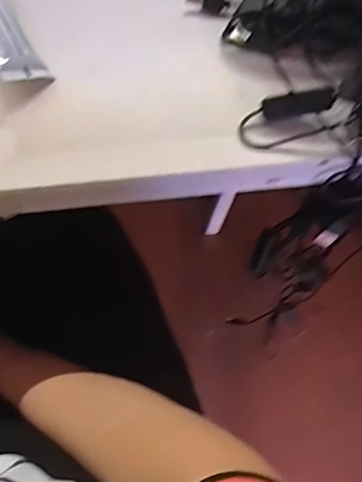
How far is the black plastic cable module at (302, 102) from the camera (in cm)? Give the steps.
Edge pixels: (260, 111), (336, 95)
Real size ≈ 5.0 cm
Size in pixels = sqrt((336 - 260)^2 + (111 - 95)^2) = 78 px
Focal length ≈ 510 px
Distance = focal length * real size / size in pixels = 510 * 5.0 / 78 = 32.7 cm
